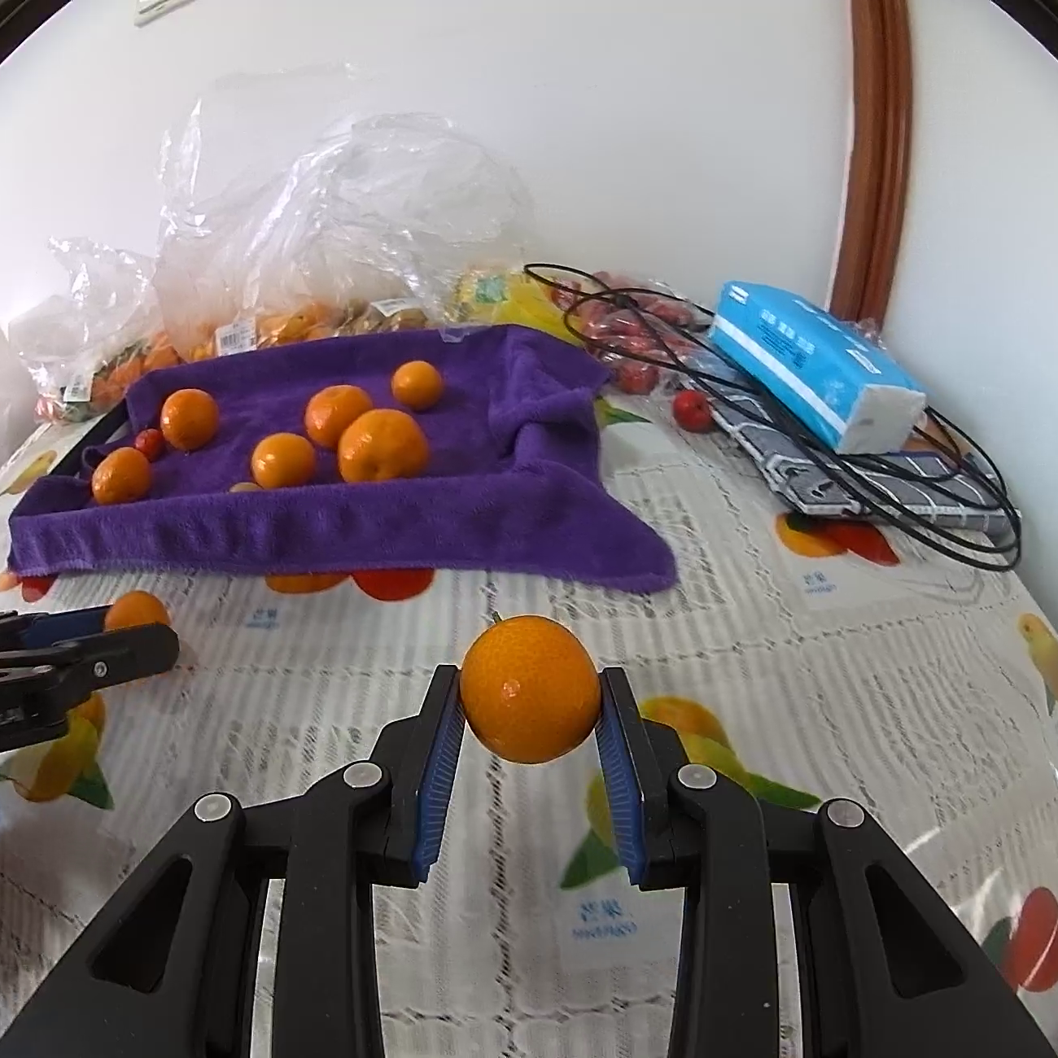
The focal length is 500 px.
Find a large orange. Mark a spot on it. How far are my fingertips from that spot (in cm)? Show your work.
Where the fingertips would meet: pixel (534, 692), depth: about 12.9 cm
Large orange: pixel (531, 692), depth: about 9.9 cm
Ahead = object depth - fingertip depth = 9.9 - 12.9 = -3.0 cm
Right of the fingertips: about -0.1 cm
Down from the fingertips: about -0.9 cm
Distance = sqrt(ahead^2 + right^2 + down^2) = sqrt((-3.0)^2 + (-0.1)^2 + (-0.9)^2) = 3.1 cm
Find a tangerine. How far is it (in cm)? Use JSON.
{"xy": [332, 409], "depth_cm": 26.1}
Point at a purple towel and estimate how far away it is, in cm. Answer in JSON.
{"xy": [509, 494], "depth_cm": 19.6}
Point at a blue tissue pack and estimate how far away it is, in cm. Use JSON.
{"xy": [838, 380], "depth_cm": 25.0}
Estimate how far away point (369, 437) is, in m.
0.221
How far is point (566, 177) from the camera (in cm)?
40.7
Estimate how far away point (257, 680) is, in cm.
16.8
